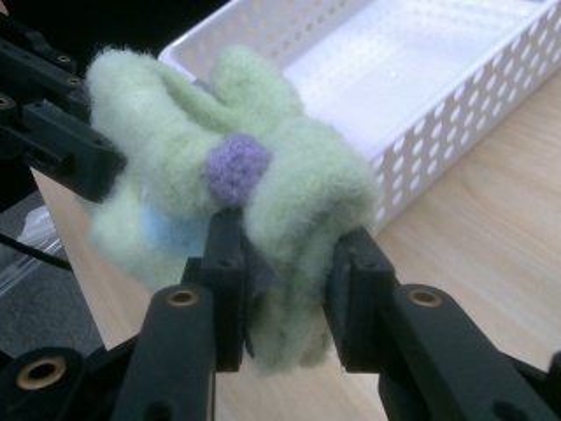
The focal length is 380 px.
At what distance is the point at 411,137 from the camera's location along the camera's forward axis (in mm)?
185

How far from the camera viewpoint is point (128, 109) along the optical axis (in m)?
0.105

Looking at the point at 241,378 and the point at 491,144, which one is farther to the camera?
the point at 491,144

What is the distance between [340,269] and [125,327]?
225mm

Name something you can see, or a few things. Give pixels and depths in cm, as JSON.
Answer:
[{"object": "green cloth", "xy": [305, 200], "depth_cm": 8.4}]

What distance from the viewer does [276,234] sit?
0.086 m

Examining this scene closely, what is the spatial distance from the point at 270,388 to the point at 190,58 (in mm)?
255

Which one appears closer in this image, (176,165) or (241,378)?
(176,165)

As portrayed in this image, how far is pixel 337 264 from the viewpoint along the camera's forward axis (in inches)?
3.34

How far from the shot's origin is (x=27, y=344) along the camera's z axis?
101.2 centimetres

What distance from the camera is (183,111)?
109 millimetres

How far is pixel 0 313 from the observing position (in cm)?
110.7

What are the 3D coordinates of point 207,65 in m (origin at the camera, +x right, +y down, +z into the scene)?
(-0.063, -0.124, 0.321)

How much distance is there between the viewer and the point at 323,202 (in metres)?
0.085

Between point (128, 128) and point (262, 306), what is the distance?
6.1 centimetres

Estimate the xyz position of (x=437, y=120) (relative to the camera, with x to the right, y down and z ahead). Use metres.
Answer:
(0.075, -0.044, 0.192)

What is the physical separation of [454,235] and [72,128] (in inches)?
8.09

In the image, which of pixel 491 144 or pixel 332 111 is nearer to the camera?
pixel 491 144
